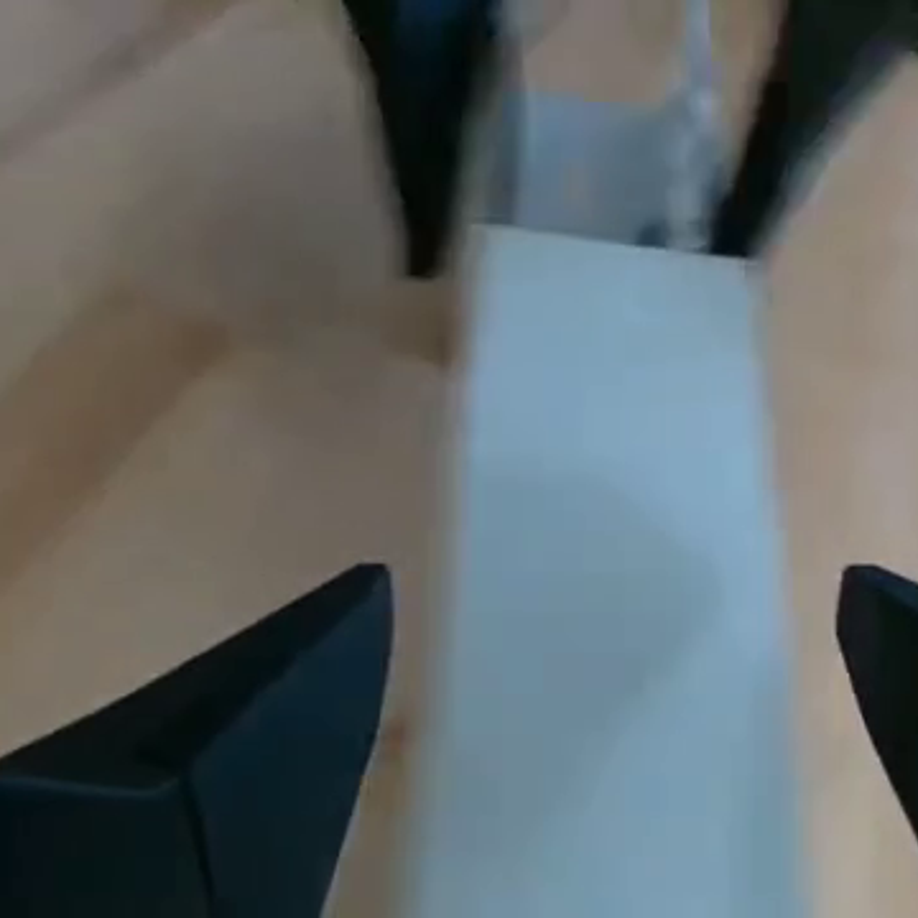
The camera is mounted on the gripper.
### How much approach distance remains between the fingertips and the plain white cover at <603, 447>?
0.034 m

